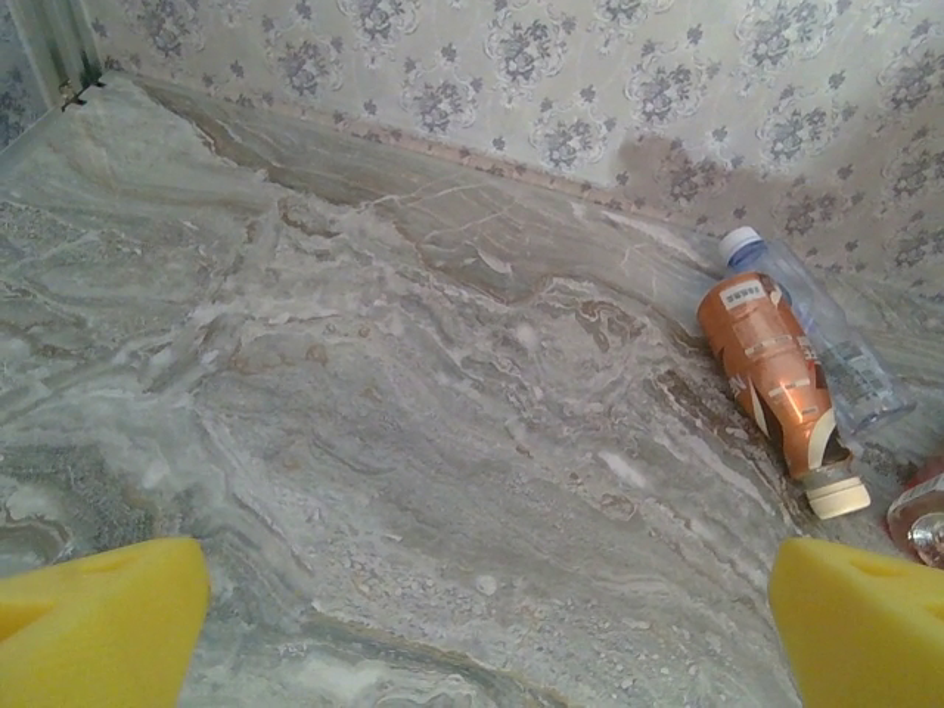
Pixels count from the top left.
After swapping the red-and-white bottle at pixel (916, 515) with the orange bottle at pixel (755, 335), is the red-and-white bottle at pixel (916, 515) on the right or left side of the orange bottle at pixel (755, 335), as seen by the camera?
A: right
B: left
B
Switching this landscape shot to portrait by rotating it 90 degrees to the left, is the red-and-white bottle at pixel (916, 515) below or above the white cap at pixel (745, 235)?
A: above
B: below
A
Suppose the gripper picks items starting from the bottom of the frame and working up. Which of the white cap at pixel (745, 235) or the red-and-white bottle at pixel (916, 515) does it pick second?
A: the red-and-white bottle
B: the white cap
B
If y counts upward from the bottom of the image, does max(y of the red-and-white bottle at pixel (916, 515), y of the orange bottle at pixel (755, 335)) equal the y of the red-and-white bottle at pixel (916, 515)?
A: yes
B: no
B
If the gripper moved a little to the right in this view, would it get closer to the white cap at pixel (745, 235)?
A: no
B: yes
B
